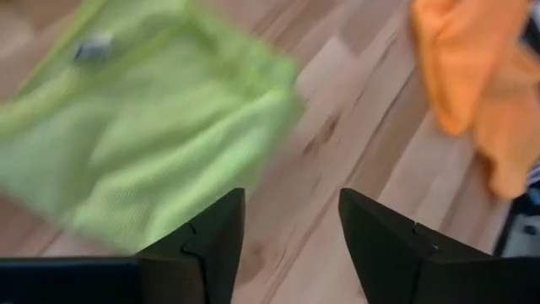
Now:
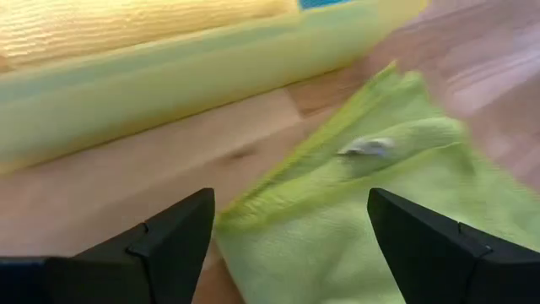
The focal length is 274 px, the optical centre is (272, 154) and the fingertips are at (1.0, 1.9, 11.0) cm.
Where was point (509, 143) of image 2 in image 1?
[264, 8]
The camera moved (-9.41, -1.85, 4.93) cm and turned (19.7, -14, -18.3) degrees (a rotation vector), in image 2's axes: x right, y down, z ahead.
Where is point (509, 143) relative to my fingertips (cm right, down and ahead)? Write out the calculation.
Match in image 1: (264, 8)
Lens distortion: small
Corrected for the turn = (264, 8) rotated by (-19.7, 14, 18.3) degrees = (358, 124)
Shift in x = 358 - 509 = -151 px
Pixels from centre = 358 - 272 = 86 px
Depth = (focal length * move right - pixels from centre * move ahead) / shift = (274 * (-9.41) - 86 * 4.93) / (-151) = (-2578.34 - 423.98) / (-151) = -3002.32 / (-151) = 19.9 cm
Right of the camera: about 17.5 cm
Down from the camera: about -0.8 cm
From the fingertips = (right, down, depth) - fingertips = (17.5, -0.8, 19.9) - (1.0, 1.9, 11.0) = (16.5, -2.7, 8.9) cm
Between the fingers? no
